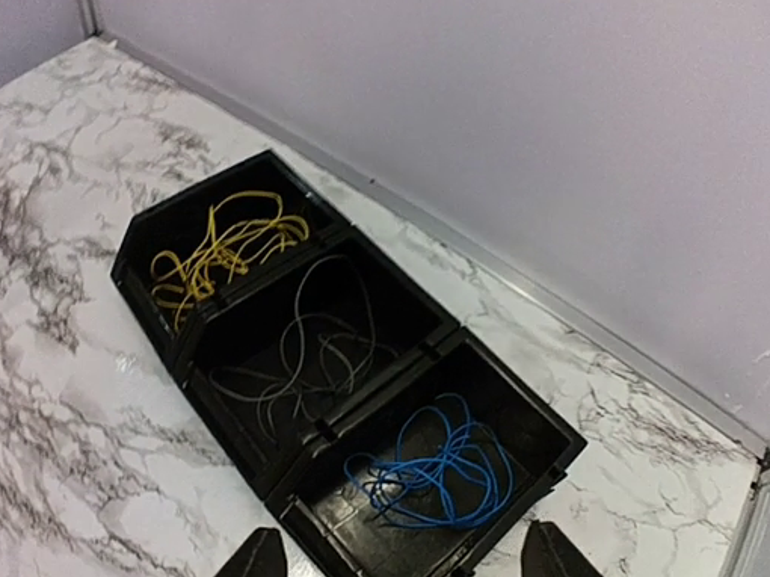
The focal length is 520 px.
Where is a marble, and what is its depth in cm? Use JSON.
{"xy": [89, 503], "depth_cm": 32.2}
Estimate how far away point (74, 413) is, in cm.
36.2
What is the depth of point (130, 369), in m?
0.393
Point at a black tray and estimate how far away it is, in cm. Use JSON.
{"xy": [391, 571], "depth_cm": 32.8}
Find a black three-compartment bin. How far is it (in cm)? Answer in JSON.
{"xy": [311, 360], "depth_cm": 41.6}
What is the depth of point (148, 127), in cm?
57.7
